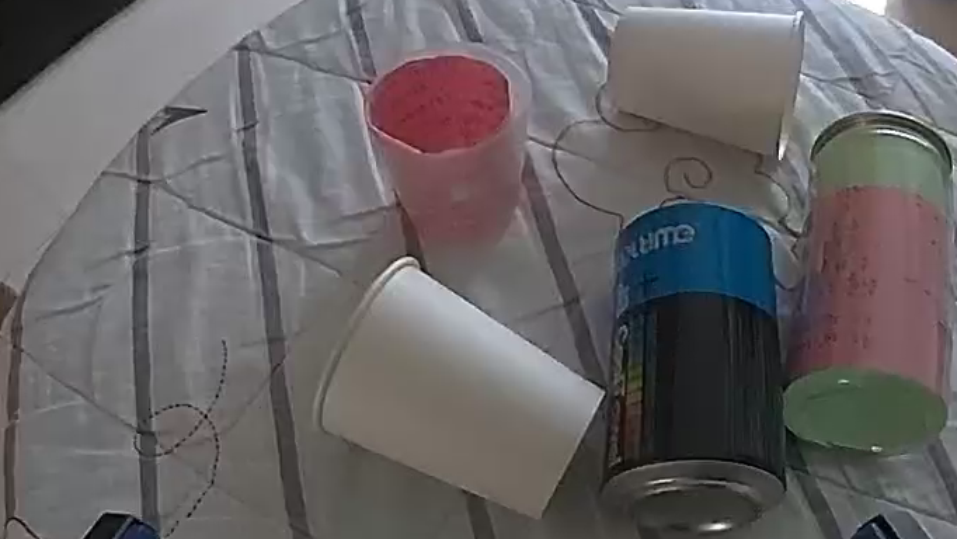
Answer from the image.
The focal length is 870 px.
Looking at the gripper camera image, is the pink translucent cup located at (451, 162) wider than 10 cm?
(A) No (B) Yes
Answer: (A)
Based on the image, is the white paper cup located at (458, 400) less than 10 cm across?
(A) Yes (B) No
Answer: (A)
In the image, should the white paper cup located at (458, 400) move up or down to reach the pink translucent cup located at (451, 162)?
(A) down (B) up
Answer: (B)
